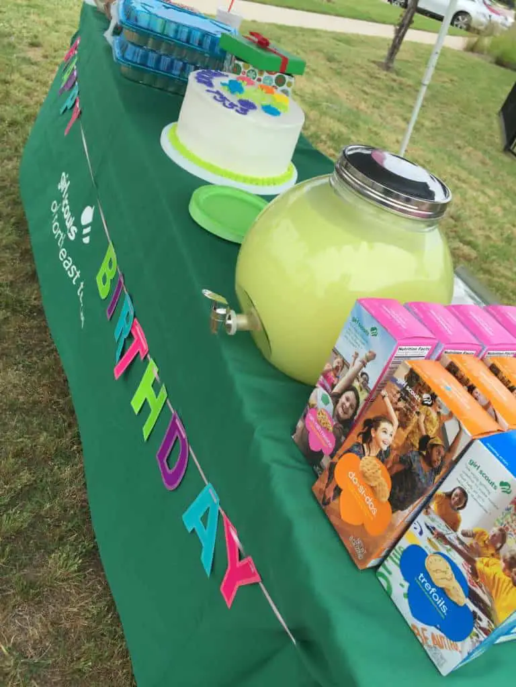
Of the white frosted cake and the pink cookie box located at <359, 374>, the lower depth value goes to the pink cookie box.
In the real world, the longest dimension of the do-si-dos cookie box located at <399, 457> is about 20 cm.
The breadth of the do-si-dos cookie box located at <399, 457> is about 10 cm.
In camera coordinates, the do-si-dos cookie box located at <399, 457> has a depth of 93 cm.
